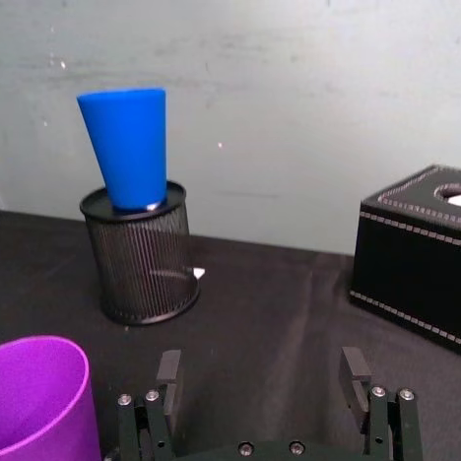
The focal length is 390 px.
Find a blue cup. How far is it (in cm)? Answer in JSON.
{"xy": [125, 120], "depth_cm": 25.9}
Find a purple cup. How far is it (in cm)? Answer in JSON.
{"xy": [13, 411], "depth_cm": 19.4}
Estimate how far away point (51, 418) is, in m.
0.206
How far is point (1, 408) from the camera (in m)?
0.189
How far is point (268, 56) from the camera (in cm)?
59.7
